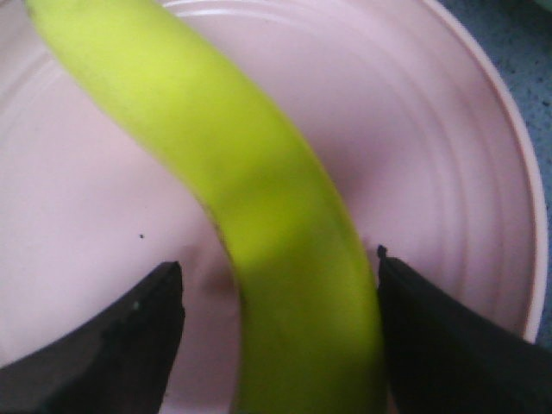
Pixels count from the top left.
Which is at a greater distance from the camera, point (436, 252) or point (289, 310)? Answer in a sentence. Seen from the camera, of point (436, 252) and point (289, 310) the further one is point (436, 252).
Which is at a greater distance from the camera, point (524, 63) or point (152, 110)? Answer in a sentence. Seen from the camera, of point (524, 63) and point (152, 110) the further one is point (524, 63).
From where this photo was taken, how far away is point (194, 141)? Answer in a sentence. From the lens, point (194, 141) is about 0.121 meters away.
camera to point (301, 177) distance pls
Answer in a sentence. The depth of point (301, 177) is 0.117 meters.
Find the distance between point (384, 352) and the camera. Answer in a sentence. The camera is separated from point (384, 352) by 0.108 meters.
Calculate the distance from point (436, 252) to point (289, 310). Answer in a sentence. The segment joining point (436, 252) and point (289, 310) has a length of 0.054 meters.
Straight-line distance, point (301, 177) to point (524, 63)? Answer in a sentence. Measured point to point, point (301, 177) and point (524, 63) are 0.102 meters apart.
